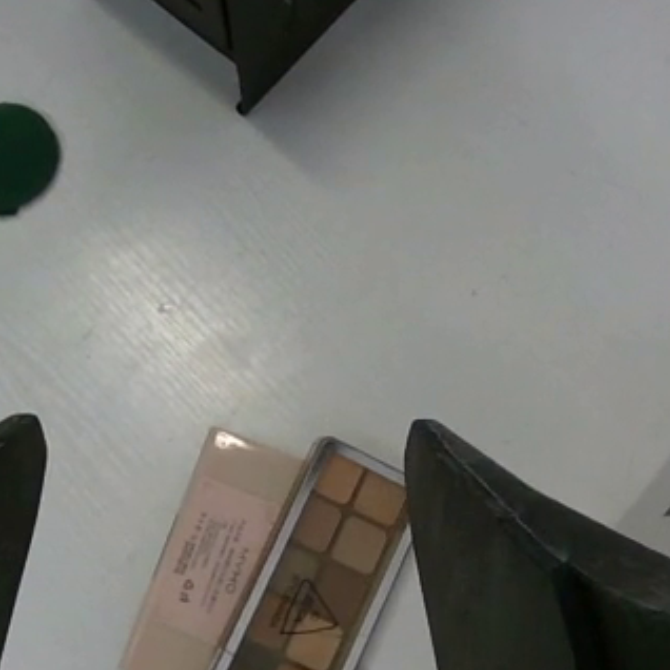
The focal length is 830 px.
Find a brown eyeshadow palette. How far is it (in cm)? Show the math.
Position in the image: (329, 561)
Opposite edges: (249, 586), (365, 642)
Size in the image = √((365 − 249)² + (642 − 586)²) = 129 px
Physical size ≈ 5.0 cm
Distance = focal length × physical size / size in the image = 830 × 5.0 / 129 = 32.2 cm
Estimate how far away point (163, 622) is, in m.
0.33
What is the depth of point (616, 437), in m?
0.34
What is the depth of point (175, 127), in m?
0.38
